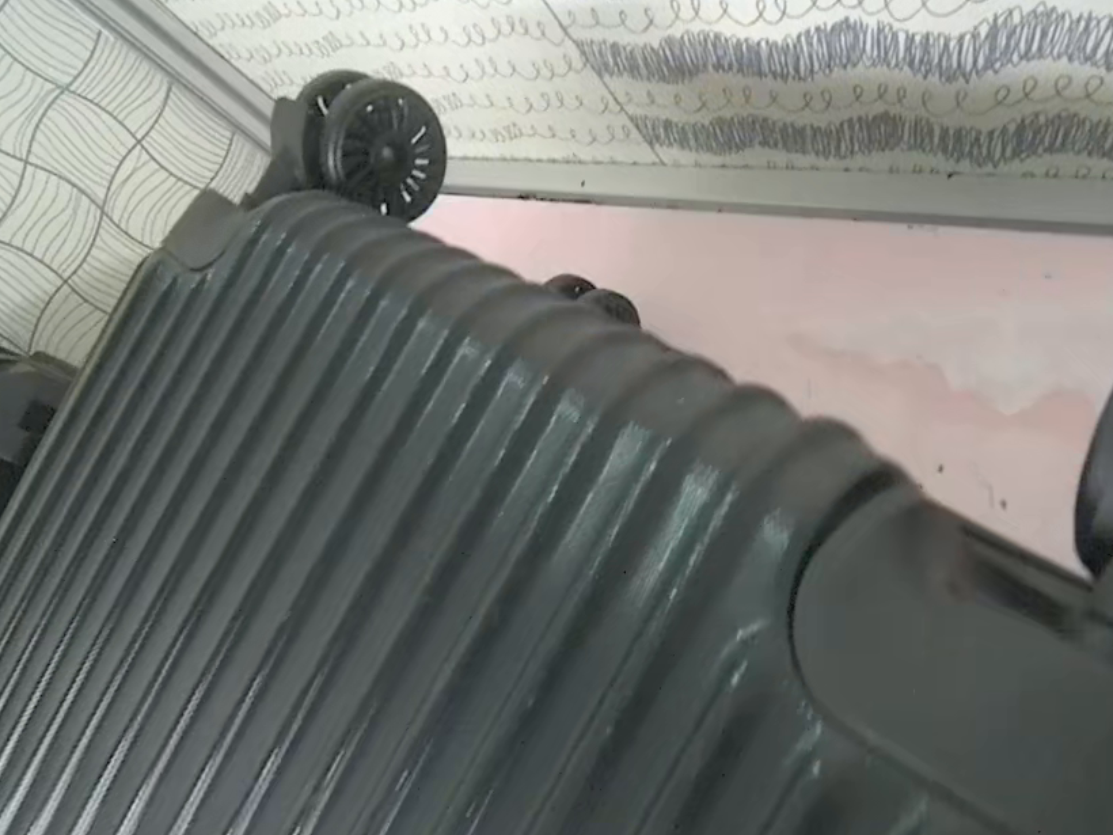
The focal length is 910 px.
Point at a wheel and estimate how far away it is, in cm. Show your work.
Location: (378, 129)
Endpoints: (321, 120), (444, 169)
Apparent span = √((444 - 321)² + (169 - 120)²) = 132 px
Physical span ≈ 4.9 cm
Distance = focal length · physical span / apparent span = 910 · 4.9 / 132 = 33.8 cm
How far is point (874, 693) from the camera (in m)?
0.15
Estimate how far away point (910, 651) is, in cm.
14.7
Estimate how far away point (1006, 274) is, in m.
0.41
